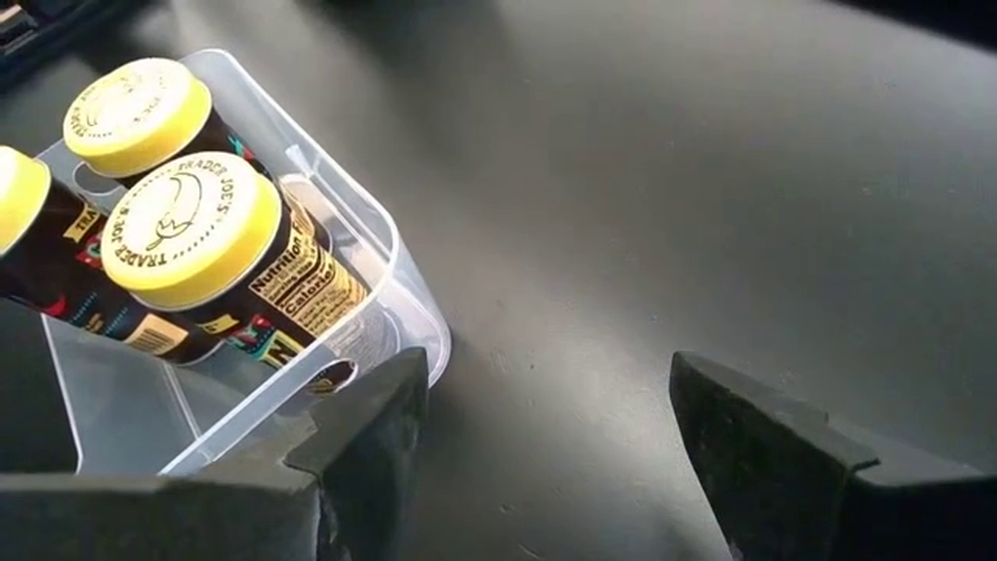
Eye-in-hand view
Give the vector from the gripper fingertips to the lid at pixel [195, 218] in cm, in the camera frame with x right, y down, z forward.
(-9.8, -3.7, 3.2)
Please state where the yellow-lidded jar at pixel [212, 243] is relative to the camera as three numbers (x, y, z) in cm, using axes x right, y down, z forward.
(-8.0, -1.1, 13.7)
